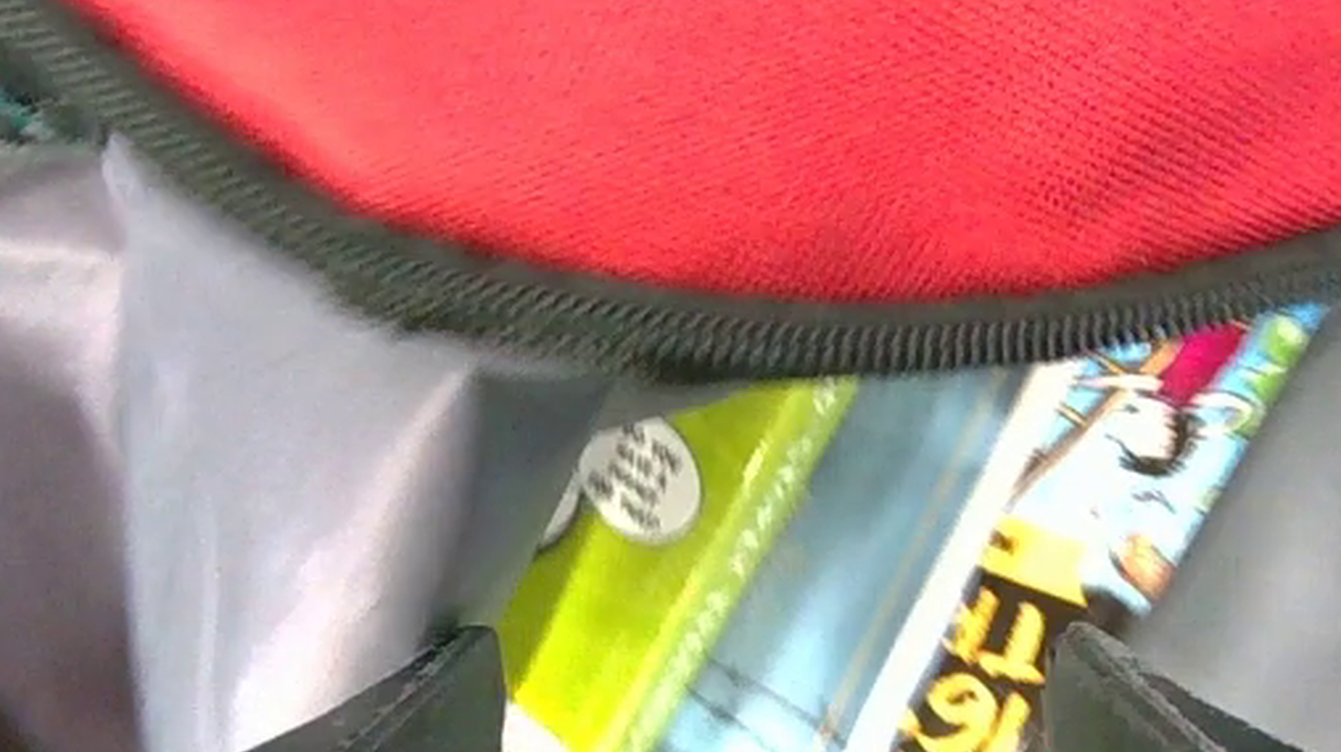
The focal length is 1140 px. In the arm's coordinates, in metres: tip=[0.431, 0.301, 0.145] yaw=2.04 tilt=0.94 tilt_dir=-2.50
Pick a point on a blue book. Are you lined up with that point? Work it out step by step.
Blue book: at (848, 647)
Where the gripper would land if it went straight down: (862, 619)
Gap right in the image ≈ -0.003 m
Gap up in the image ≈ -0.005 m
Image right, in the arm's axes = (cos(yaw), sin(yaw)) = (cos(2.04), sin(2.04)) = (-0.452, 0.892)
Image up, in the arm's axes = (-sin(yaw), cos(yaw)) = (-0.892, -0.452)
Move = gap right * image right + gap up * image up = -0.003 * (-0.452, 0.892) + (-0.005) * (-0.892, -0.452) = (0.006, 0.000) m
Target = tip + move = (0.431, 0.301) + (0.006, 0.000) = (0.437, 0.301) m
Distance to move = sqrt(0.006^2 + 0.000^2) = 0.006 m
Lined up (within 0.02 m)? 0.006 < 0.02, so yes
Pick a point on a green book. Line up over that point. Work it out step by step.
Green book: at (663, 581)
Where the gripper would land if it went straight down: (862, 619)
Gap right in the image ≈ -0.036 m
Gap up in the image ≈ 0.007 m
Image right, in the arm's axes = (cos(yaw), sin(yaw)) = (cos(2.04), sin(2.04)) = (-0.452, 0.892)
Image up, in the arm's axes = (-sin(yaw), cos(yaw)) = (-0.892, -0.452)
Move = gap right * image right + gap up * image up = -0.036 * (-0.452, 0.892) + 0.007 * (-0.892, -0.452) = (0.010, -0.035) m
Target = tip + move = (0.431, 0.301) + (0.010, -0.035) = (0.441, 0.266) m
Distance to move = sqrt(0.010^2 + (-0.035)^2) = 0.036 m
Lined up to begin with (within 0.02 m)? 0.036 >= 0.02, so no
